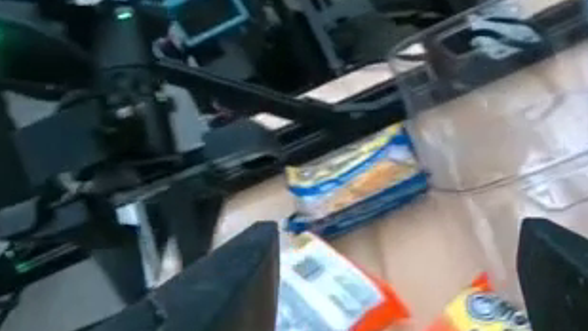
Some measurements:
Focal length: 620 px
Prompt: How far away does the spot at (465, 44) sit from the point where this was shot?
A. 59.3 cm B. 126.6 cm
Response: A

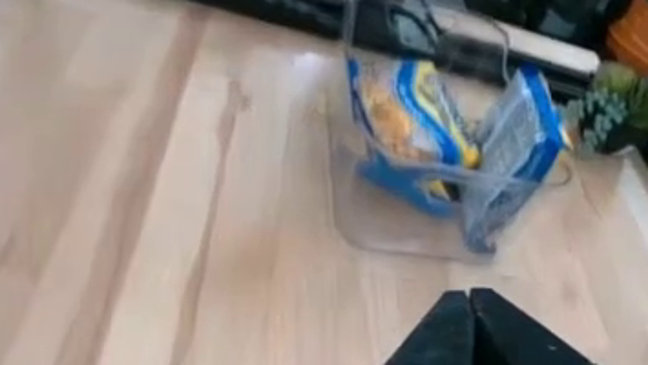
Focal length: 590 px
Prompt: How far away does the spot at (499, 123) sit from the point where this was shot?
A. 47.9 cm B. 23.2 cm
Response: A

